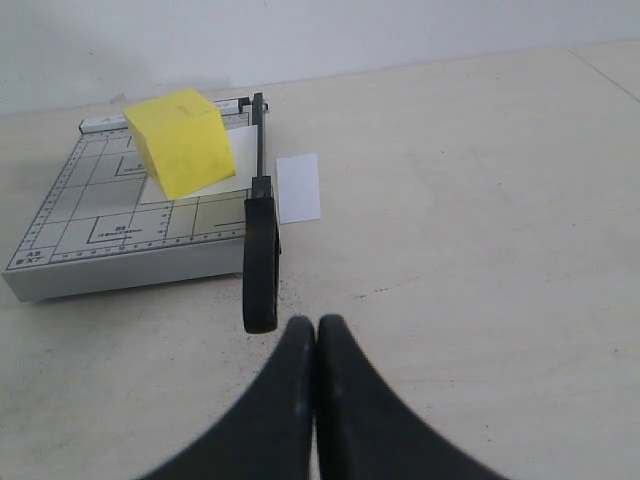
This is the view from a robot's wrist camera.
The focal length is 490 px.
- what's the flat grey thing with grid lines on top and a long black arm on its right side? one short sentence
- It's a guillotine-style paper cutter.
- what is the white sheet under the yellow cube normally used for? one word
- writing
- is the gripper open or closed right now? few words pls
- closed, fingertips together
- What depth does the camera see the white paper at (298, 187) at? Use millimeters.
- 456 millimetres
- Tell which is farther away: point (228, 283) or the black cutter blade at (260, 249).
- point (228, 283)
- Tell me the distance between the camera and the yellow cube at (180, 142). Use millimeters.
- 374 millimetres
